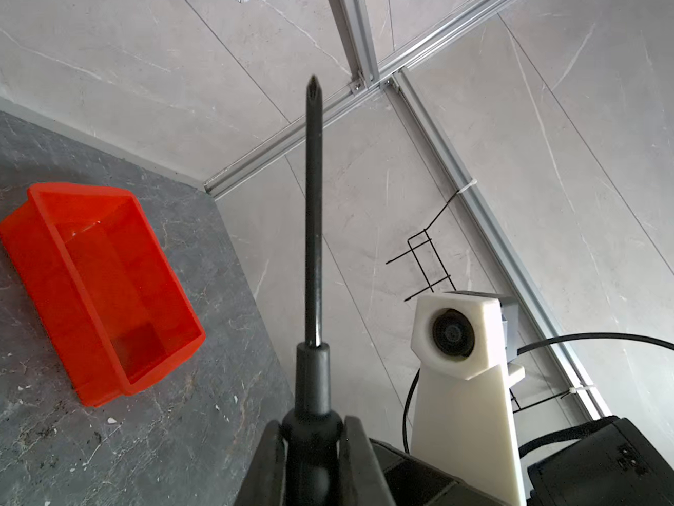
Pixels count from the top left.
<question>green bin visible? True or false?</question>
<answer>False</answer>
